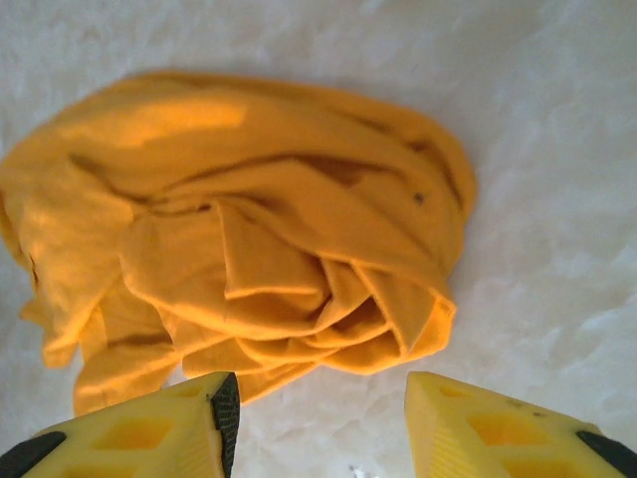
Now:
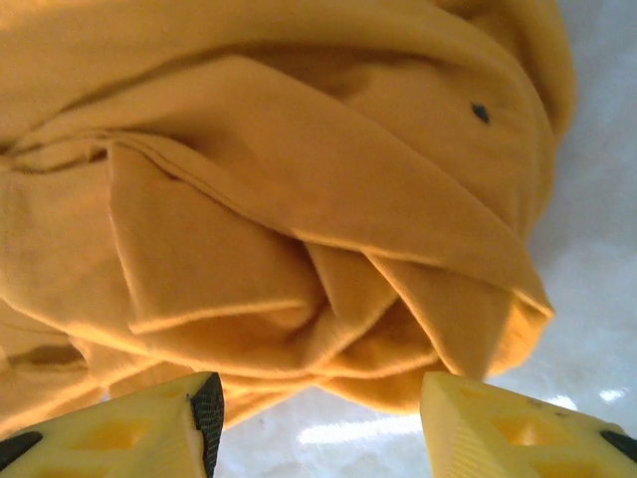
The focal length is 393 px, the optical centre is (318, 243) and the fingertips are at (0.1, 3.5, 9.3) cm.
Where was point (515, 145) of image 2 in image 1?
[437, 216]
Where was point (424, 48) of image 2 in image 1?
[392, 164]
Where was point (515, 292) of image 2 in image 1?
[435, 295]
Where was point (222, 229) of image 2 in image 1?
[277, 250]
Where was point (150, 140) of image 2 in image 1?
[239, 200]
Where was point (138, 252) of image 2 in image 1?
[235, 255]
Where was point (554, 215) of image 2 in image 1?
[469, 260]
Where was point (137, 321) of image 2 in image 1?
[230, 290]
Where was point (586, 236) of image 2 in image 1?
[487, 273]
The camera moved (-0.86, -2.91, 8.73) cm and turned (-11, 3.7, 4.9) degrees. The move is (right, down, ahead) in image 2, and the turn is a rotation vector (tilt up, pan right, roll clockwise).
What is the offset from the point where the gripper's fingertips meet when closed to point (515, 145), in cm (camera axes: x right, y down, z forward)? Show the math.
Match in image 1: (437, 216)
Lens distortion: small
Without the rotation = (437, 216) rotated by (11, -3.7, -4.9) degrees = (407, 130)
Disparity in x = 407 − 515 = -108 px
Pixels from centre = 407 − 318 = 89 px
Depth = (focal length × move right − pixels from centre × move ahead) ÷ disparity = (393 × (-0.86) − 89 × 8.73) ÷ (-108) = (-337.98 − 776.97) ÷ (-108) = -1114.95 ÷ (-108) = 10.3 cm
Right of the camera = (x − centre x) × depth ÷ focal length = (515 − 318) × 10.3 ÷ 393 = 5.2 cm
Down from the camera = (y − centre y) × depth ÷ focal length = (145 − 243) × 10.3 ÷ 393 = -2.6 cm
Offset = (right, down, depth) − fingertips = (5.2, -2.6, 10.3) − (0.1, 3.5, 9.3) = (5.1, -6.1, 1.0) cm
Between the fingers? no
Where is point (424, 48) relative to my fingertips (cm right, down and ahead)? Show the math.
Match in image 1: (392, 164)
Lens distortion: small
Without the rotation = (392, 164) rotated by (11, -3.7, -4.9) degrees = (359, 77)
Disparity in x = 359 − 424 = -65 px
Pixels from centre = 359 − 318 = 41 px
Depth = (focal length × move right − pixels from centre × move ahead) ÷ disparity = (393 × (-0.86) − 41 × 8.73) ÷ (-65) = (-337.98 − 357.93) ÷ (-65) = -695.91 ÷ (-65) = 10.7 cm
Right of the camera = (x − centre x) × depth ÷ focal length = (424 − 318) × 10.7 ÷ 393 = 2.9 cm
Down from the camera = (y − centre y) × depth ÷ focal length = (48 − 243) × 10.7 ÷ 393 = -5.3 cm
Offset = (right, down, depth) − fingertips = (2.9, -5.3, 10.7) − (0.1, 3.5, 9.3) = (2.8, -8.8, 1.4) cm
Between the fingers? no
